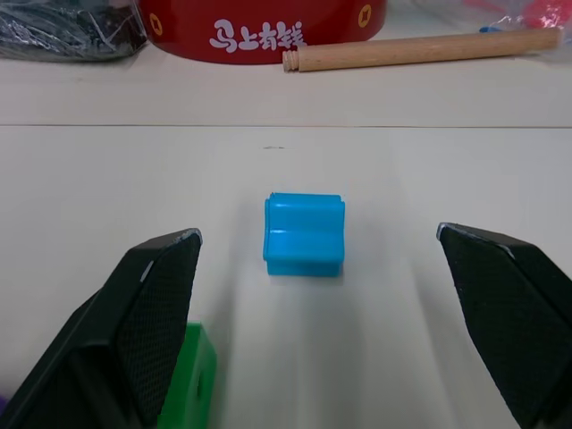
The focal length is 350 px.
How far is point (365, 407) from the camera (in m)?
0.105
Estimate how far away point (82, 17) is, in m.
0.240
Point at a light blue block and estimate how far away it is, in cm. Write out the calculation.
Location: (304, 233)
Edge pixels: (303, 276), (305, 194)
Size in the image = √((305 - 303)² + (276 - 194)²) = 82 px
Actual size ≈ 3.1 cm
Depth = focal length × actual size / size in the image = 350 × 3.1 / 82 = 13.2 cm
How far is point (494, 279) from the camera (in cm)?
7.6
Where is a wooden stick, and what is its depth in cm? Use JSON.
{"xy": [420, 49], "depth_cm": 23.8}
